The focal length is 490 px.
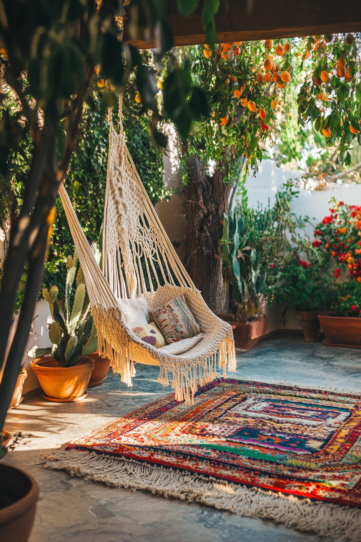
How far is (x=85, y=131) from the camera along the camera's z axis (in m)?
3.41

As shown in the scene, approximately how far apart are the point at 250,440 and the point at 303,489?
499mm

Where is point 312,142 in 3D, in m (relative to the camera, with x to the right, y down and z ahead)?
(2.40, -2.33, 8.98)

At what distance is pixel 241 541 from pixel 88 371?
66.1 inches

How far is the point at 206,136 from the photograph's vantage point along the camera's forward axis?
2652mm

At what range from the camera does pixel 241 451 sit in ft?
7.20

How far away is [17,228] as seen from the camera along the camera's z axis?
98 centimetres

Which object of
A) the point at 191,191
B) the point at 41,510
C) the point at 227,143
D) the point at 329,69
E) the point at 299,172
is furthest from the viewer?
the point at 299,172

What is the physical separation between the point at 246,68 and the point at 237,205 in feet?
7.86

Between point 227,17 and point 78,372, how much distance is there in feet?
6.85

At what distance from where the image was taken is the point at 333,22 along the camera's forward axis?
1611mm

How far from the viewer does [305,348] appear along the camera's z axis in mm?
4582

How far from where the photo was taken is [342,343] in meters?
4.67

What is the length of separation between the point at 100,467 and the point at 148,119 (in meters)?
2.68

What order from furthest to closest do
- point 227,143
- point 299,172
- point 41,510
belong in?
point 299,172 → point 227,143 → point 41,510

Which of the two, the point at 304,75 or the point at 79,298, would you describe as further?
the point at 304,75

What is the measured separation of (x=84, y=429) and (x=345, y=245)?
325cm

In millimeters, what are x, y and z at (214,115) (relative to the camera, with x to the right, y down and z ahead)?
(182, -819, 2605)

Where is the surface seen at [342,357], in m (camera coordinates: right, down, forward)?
(1.36, 0.73, 4.16)

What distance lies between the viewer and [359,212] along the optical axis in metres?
4.64

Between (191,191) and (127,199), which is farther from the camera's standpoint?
(191,191)

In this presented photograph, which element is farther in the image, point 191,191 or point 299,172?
point 299,172

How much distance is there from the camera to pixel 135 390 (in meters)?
3.24
